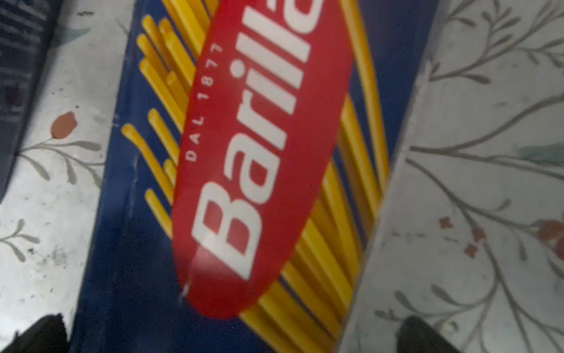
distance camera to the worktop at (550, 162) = 11.1 cm
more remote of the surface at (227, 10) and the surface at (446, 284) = the surface at (446, 284)
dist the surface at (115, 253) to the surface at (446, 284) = 9.8 cm
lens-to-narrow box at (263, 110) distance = 7.0 cm
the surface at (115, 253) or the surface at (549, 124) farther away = the surface at (549, 124)
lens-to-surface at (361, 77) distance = 7.1 cm
